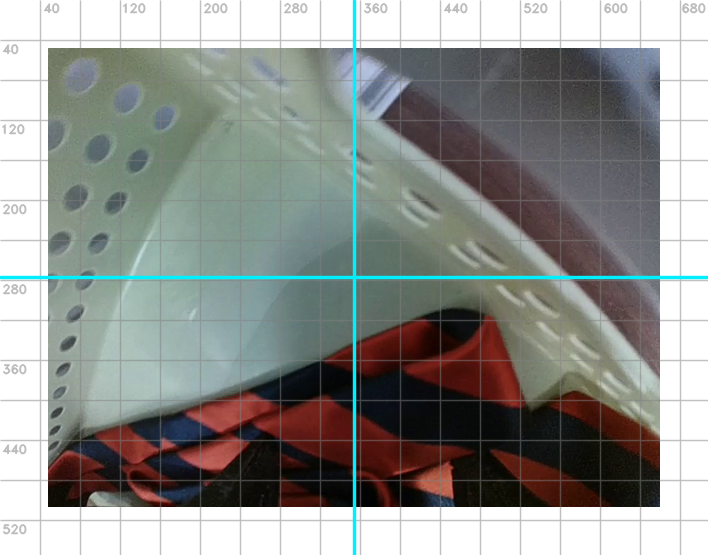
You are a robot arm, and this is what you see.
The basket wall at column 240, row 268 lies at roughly 9.6 cm from the camera.
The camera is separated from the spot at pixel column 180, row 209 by 9.5 cm.
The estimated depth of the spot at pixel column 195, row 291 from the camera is 9.9 cm.
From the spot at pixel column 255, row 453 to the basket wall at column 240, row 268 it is 5.6 cm.
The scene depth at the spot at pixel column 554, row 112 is 8.4 cm.
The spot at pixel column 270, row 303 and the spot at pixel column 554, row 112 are 11.3 cm apart.
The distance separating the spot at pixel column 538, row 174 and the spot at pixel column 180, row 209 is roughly 11.8 cm.
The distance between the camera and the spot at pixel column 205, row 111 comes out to 8.5 cm.
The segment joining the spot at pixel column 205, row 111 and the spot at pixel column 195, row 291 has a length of 6.0 cm.
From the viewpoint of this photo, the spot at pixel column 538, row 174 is 8.8 cm away.
